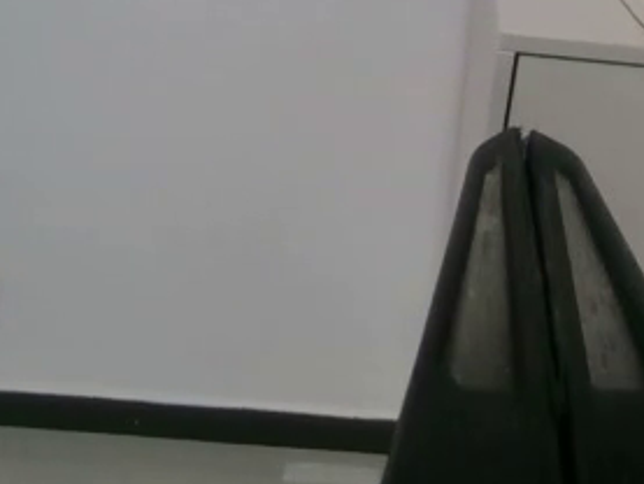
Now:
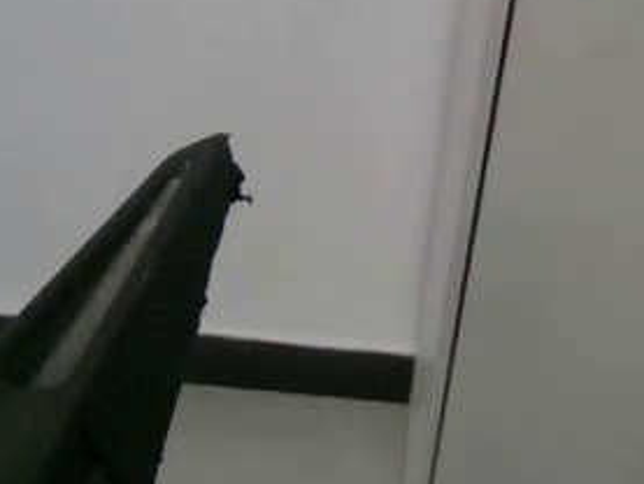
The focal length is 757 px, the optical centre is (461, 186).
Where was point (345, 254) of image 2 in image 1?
[359, 348]
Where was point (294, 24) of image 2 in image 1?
[310, 188]
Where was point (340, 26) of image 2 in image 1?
[349, 189]
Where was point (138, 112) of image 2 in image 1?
[183, 252]
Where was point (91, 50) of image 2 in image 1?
[141, 209]
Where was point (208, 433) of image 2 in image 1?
out of view
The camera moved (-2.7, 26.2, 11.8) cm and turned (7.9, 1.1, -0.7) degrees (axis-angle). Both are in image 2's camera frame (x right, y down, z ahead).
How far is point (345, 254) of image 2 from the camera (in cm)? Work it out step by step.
Match in image 1: (359, 348)
Lens distortion: small
With the camera's turn undone = (359, 348) rotated by (-7.9, -1.1, 0.7) degrees = (337, 460)
Disparity in y = 460 - 254 = 206 px
Pixels from centre = 460 - 186 = 274 px
Depth = (focal length * move down - pixels from centre * move ahead) / disparity = (757 * 26.2 - 274 * 11.8) / 206 = (19833.4 - 3233.2) / 206 = 16600.2 / 206 = 80.6 cm
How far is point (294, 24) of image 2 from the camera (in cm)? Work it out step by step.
Match in image 1: (310, 188)
Lens distortion: small
With the camera's turn undone = (310, 188) rotated by (-7.9, -1.1, 0.7) degrees = (293, 291)
Disparity in y = 291 - 24 = 267 px
Pixels from centre = 291 - 186 = 105 px
Depth = (focal length * move down - pixels from centre * move ahead) / disparity = (757 * 26.2 - 105 * 11.8) / 267 = (19833.4 - 1239) / 267 = 18594.4 / 267 = 69.6 cm
